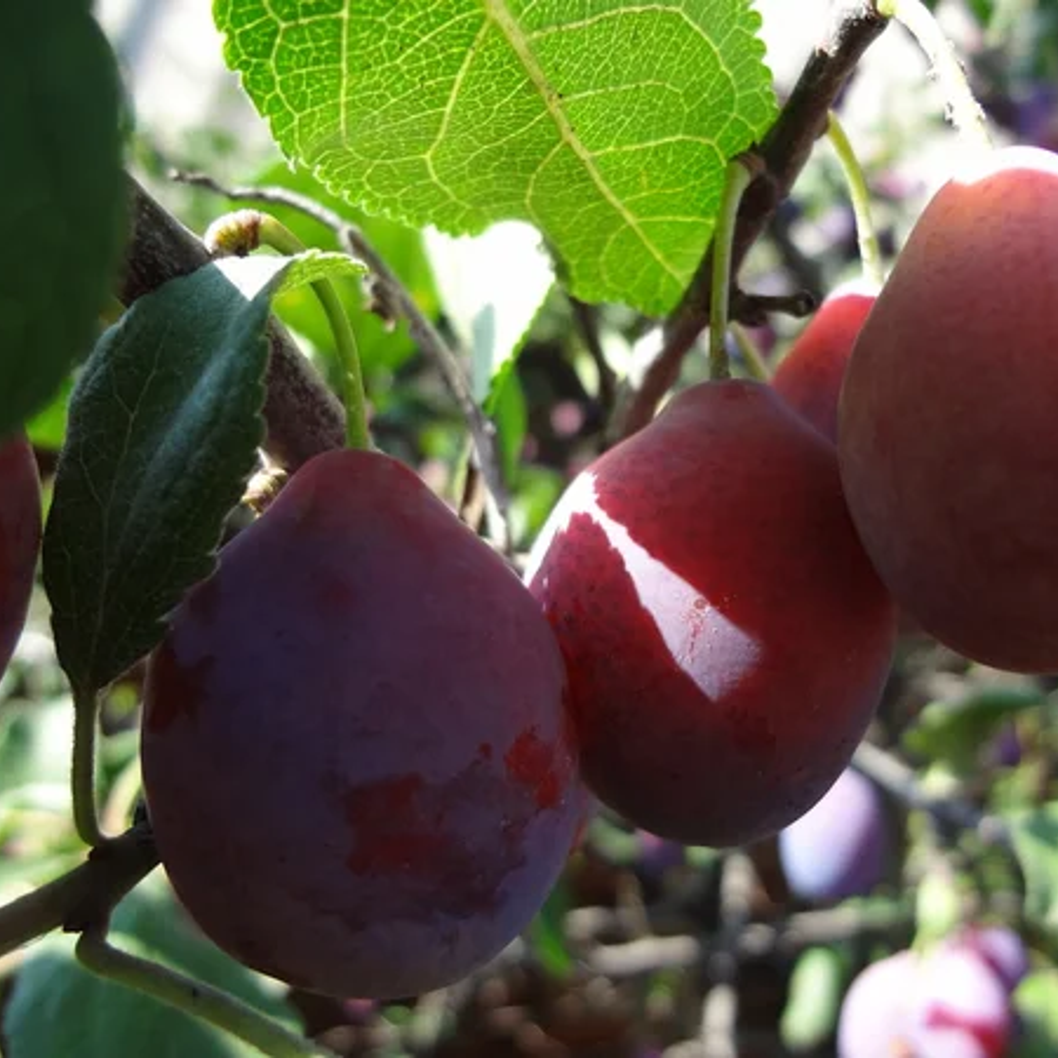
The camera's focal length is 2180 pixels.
(1) check: width of the plum located at 358,739 < 9 cm?
Solution: Yes
(2) What depth would a depth sensor at the camera report for the large green leaf located at 156,457, in centimetres?
Solution: 18 cm
(3) hey which is further back, the purple plum located at 838,842 or the plum stem located at 330,304
Solution: The purple plum
